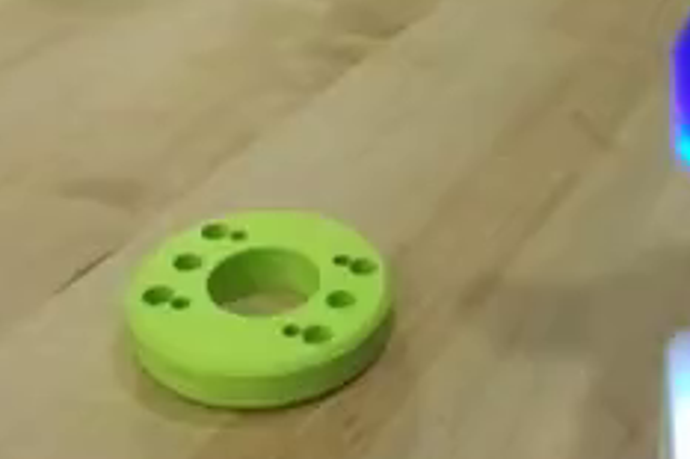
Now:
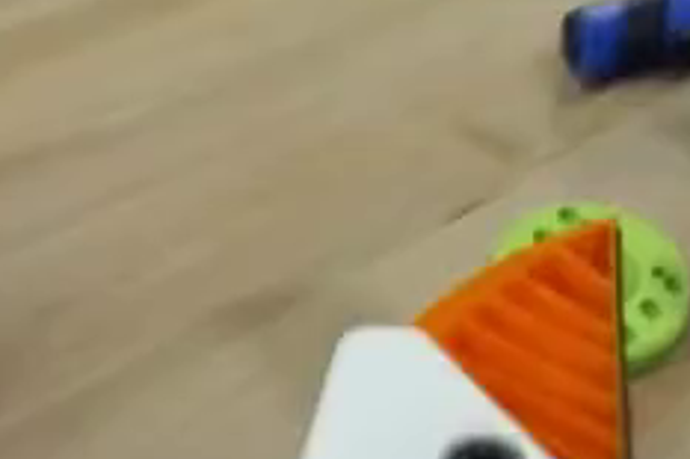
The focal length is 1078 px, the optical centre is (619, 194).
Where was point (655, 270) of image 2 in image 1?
[337, 260]
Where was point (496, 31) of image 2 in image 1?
[87, 78]
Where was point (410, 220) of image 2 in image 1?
[13, 297]
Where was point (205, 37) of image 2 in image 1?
out of view
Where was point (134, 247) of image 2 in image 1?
out of view
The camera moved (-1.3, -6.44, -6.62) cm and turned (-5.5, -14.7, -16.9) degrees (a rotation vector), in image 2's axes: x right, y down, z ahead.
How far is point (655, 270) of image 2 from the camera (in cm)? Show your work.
Same point in image 1: (337, 260)
Lens distortion: small
Corrected for the turn = (337, 260) rotated by (5.5, 14.7, 16.9) degrees = (624, 115)
Shift in y = 115 − 270 = -155 px
Pixels from centre = 115 − 194 = -79 px
Depth = (focal length × move down − pixels from centre × move ahead) ÷ shift = (1078 × (-6.44) − (-79) × (-6.62)) ÷ (-155) = (-6942.32 − 522.98) ÷ (-155) = -7465.3 ÷ (-155) = 48.2 cm
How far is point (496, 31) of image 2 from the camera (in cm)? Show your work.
Same point in image 1: (87, 78)
Lens distortion: small
Corrected for the turn = (87, 78) rotated by (5.5, 14.7, 16.9) degrees = (454, -116)
Shift in y = -116 − 31 = -147 px
Pixels from centre = -116 − 194 = -310 px
Depth = (focal length × move down − pixels from centre × move ahead) ÷ shift = (1078 × (-6.44) − (-310) × (-6.62)) ÷ (-147) = (-6942.32 − 2052.2) ÷ (-147) = -8994.52 ÷ (-147) = 61.2 cm
